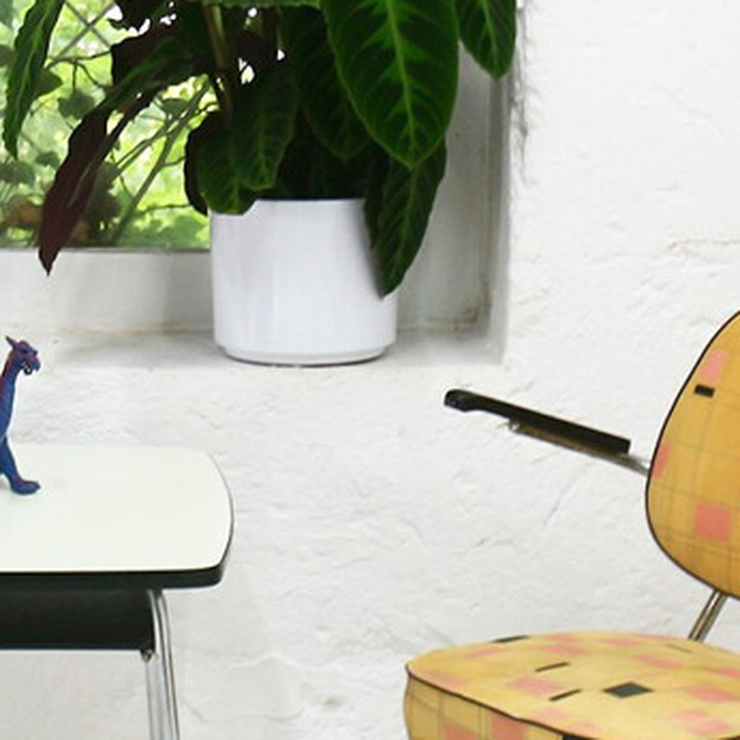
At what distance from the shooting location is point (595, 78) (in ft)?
9.83

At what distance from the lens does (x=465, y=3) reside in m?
2.88

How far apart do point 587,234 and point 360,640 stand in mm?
607

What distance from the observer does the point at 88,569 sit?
230 cm

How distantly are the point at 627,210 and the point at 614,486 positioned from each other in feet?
1.17

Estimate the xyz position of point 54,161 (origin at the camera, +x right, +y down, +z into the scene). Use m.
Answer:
(-0.43, -0.28, 3.24)

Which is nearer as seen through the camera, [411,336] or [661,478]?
[661,478]

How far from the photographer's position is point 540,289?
3029 millimetres

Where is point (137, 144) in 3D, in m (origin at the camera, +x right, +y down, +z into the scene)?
(-0.32, -0.31, 3.25)

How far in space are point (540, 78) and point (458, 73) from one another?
0.39ft

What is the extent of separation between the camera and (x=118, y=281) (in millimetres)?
3230

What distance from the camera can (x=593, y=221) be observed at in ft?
9.91

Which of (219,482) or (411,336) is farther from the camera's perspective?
(411,336)

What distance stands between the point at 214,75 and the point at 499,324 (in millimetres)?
497

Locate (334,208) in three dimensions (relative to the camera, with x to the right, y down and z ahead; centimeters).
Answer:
(-4, -20, 300)

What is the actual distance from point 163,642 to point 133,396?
2.10ft

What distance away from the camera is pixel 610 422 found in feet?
10.0

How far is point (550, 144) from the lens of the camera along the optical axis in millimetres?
3007

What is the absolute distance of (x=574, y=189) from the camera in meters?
3.02

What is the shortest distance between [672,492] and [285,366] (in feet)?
1.86
